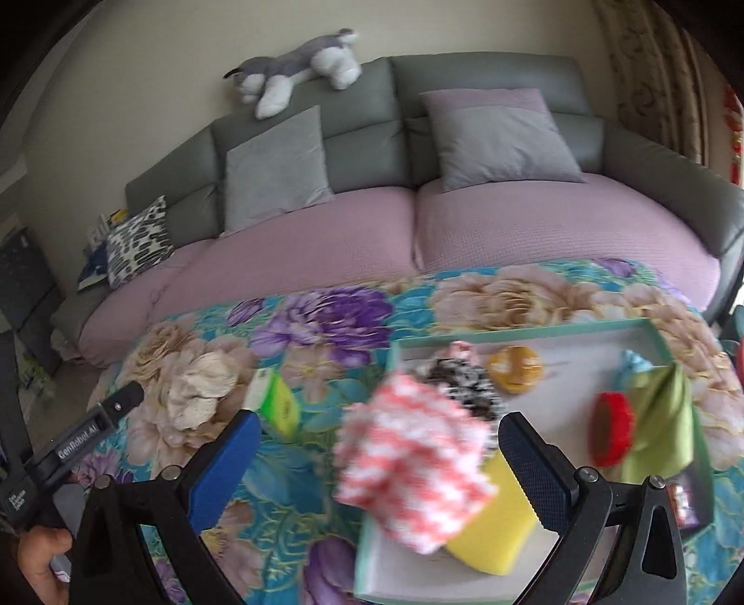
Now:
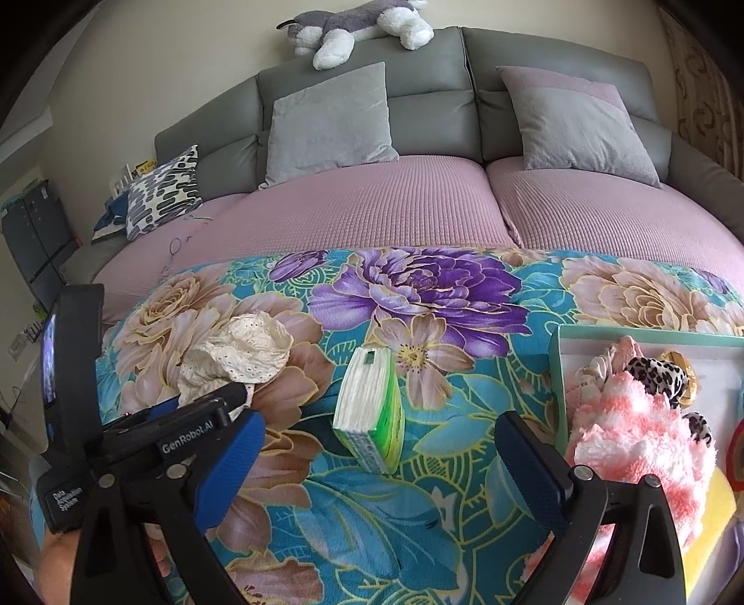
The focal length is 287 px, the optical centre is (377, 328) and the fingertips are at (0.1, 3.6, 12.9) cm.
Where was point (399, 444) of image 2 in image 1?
[292, 425]
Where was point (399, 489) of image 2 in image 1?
[292, 451]
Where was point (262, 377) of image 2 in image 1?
[221, 393]
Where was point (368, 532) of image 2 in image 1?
[277, 478]
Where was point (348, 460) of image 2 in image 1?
[267, 437]
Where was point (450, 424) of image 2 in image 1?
[325, 412]
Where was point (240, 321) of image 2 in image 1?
[205, 358]
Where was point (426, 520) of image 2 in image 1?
[306, 469]
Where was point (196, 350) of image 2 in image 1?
[179, 380]
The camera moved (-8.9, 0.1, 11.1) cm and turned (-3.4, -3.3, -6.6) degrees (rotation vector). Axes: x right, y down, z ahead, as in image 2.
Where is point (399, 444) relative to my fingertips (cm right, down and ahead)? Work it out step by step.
In image 1: (292, 425)
Lens distortion: too large to triangulate
Estimated depth ≈ 15.1 cm
Right of the camera ≈ 1.3 cm
Down from the camera ≈ 6.5 cm
From the fingertips = (right, down, depth) - fingertips = (1.3, 6.5, 15.1) - (0.1, 3.6, 12.9) = (1.2, 2.9, 2.2) cm
Is that point where the fingertips would close? no
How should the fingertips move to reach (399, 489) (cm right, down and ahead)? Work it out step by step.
In image 1: (292, 451)
Lens distortion: too large to triangulate
Estimated depth ≈ 14.4 cm
Right of the camera ≈ 1.3 cm
Down from the camera ≈ 9.1 cm
From the fingertips = (right, down, depth) - fingertips = (1.3, 9.1, 14.4) - (0.1, 3.6, 12.9) = (1.2, 5.5, 1.5) cm
Is that point where the fingertips would close? no
